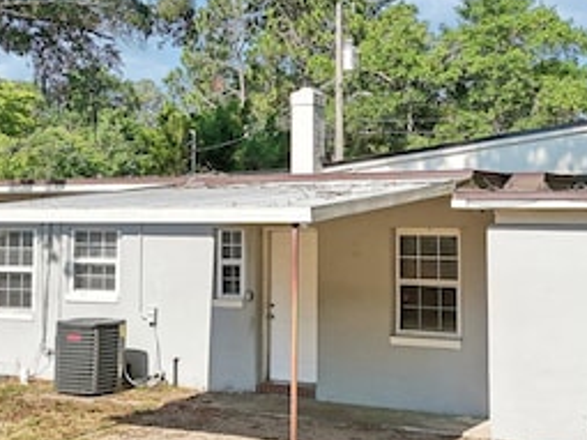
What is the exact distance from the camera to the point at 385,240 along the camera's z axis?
34.6ft

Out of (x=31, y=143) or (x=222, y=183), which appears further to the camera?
(x=31, y=143)

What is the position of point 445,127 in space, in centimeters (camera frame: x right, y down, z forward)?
(553, -335, 3333)

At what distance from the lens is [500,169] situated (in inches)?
513

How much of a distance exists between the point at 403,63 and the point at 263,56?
5.64 metres

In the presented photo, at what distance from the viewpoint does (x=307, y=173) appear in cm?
1149

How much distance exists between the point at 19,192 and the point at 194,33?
7852 mm

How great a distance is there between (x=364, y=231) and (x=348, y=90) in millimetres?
24634

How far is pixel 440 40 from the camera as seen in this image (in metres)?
35.3

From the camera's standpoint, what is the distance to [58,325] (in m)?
11.9

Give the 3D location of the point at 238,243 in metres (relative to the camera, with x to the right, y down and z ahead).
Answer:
(-0.68, 0.28, 11.83)

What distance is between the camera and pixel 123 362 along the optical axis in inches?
482

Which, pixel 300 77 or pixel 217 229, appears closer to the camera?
pixel 217 229

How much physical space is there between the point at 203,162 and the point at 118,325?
6379 millimetres

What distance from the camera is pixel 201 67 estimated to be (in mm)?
42763

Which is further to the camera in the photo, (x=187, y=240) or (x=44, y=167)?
(x=44, y=167)

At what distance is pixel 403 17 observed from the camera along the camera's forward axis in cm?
3588

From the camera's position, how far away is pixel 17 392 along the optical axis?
11.9 metres

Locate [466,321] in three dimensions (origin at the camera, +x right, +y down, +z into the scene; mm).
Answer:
(1883, 1093, 10129)

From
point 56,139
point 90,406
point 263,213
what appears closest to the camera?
point 263,213

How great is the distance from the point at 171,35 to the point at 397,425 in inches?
459

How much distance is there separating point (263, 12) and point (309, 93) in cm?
743

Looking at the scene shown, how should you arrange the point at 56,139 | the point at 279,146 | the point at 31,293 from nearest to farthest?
the point at 31,293
the point at 279,146
the point at 56,139
